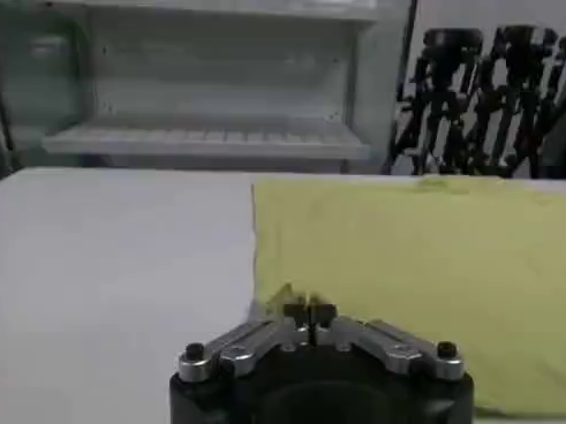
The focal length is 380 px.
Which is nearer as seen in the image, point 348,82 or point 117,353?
point 117,353

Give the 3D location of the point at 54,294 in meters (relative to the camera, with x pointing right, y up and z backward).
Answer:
(-0.190, -0.069, -0.315)

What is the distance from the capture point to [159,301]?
313 mm

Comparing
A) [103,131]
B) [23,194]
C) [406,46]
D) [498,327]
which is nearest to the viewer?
[498,327]

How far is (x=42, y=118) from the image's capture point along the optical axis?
1.039m

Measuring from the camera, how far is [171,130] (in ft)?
3.746

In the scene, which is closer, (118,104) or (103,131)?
(103,131)

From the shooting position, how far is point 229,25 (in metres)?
1.263

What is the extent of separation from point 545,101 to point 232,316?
157.1 cm

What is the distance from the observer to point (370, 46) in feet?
3.689

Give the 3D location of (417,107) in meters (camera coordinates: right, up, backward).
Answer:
(0.455, 0.351, -1.281)

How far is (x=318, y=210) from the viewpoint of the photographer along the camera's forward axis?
49.1cm

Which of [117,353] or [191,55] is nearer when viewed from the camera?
[117,353]

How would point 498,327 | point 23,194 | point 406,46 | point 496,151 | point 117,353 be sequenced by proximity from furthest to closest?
1. point 496,151
2. point 406,46
3. point 23,194
4. point 498,327
5. point 117,353

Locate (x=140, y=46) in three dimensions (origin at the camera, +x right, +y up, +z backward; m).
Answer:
(-0.475, 0.548, -1.266)

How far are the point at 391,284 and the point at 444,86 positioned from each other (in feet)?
3.330

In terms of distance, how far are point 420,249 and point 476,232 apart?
9.8cm

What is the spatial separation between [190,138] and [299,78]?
1.617ft

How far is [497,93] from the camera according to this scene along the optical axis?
118.1 centimetres

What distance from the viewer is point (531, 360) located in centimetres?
26.5

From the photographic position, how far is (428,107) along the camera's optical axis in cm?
122.2

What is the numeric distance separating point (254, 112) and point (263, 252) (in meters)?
1.070

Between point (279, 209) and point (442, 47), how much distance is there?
37.39 inches
